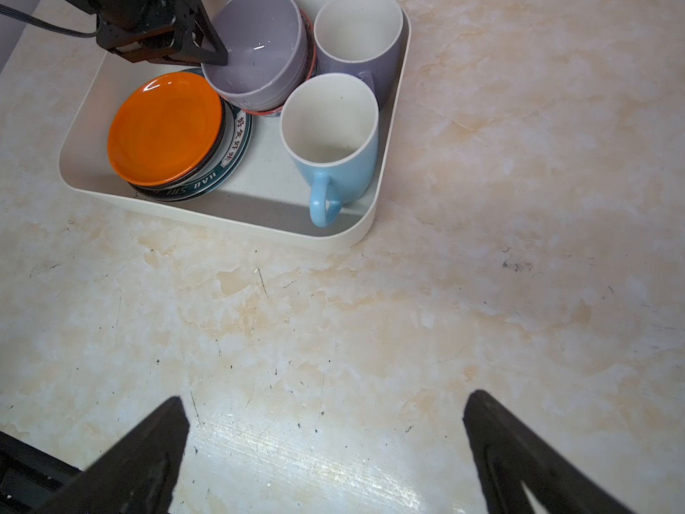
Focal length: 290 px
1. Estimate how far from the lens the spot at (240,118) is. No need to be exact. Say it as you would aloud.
thirty-five centimetres
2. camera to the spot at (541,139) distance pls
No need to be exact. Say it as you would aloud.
thirty-two centimetres
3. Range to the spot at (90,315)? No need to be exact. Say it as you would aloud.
thirty-four centimetres
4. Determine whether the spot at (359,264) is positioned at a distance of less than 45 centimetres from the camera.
yes
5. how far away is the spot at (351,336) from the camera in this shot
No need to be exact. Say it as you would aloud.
thirty centimetres
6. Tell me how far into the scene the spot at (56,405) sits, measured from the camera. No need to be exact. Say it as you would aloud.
thirty-two centimetres
